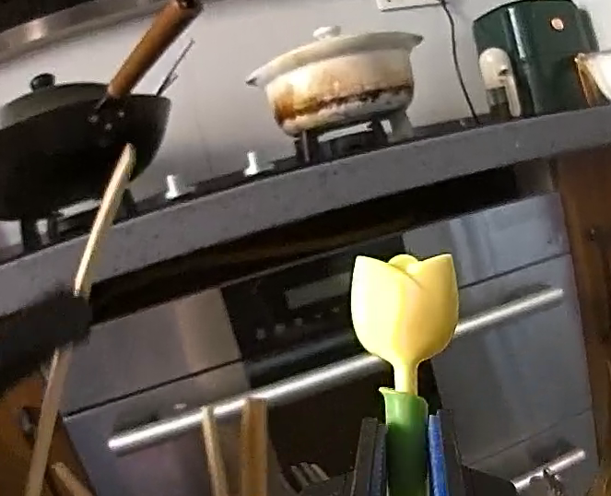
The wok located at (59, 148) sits 25.8 inches from the camera.
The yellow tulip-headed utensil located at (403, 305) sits 4.9 inches from the camera.
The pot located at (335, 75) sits 29.9 inches from the camera.
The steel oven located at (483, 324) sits 21.7 inches from the camera.
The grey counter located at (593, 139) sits 22.8 inches from the camera.
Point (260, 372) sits 22.0 inches from the camera.
